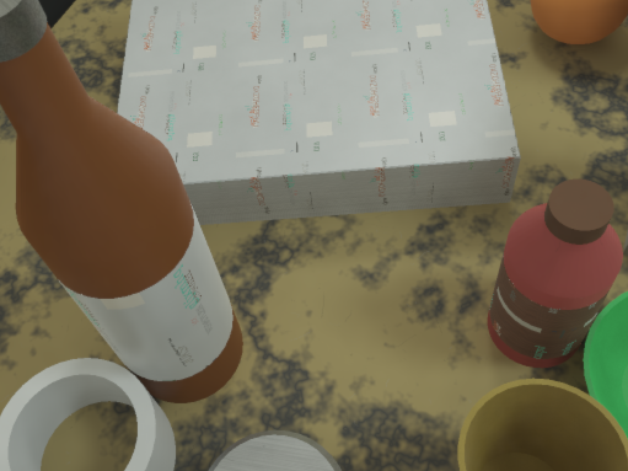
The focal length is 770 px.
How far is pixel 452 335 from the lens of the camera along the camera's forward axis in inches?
19.52

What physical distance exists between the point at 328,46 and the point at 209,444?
11.56 inches

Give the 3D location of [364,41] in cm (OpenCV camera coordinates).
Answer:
(3.7, -14.2, 56.3)

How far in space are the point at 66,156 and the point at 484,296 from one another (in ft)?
1.000

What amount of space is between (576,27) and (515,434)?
0.311 metres

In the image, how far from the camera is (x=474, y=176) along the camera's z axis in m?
0.515

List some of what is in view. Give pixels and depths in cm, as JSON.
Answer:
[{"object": "bottle", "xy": [98, 197], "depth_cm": 31.2}, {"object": "box", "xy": [325, 89], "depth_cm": 54.2}]

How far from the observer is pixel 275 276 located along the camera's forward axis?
0.529 metres

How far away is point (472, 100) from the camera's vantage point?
20.69 inches

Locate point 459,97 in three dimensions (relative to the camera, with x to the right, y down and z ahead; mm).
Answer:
(99, -94, 528)

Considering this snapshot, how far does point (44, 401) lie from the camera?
0.458m

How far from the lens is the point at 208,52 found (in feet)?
1.874

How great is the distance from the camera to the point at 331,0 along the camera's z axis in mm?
588

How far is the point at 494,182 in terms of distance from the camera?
521mm
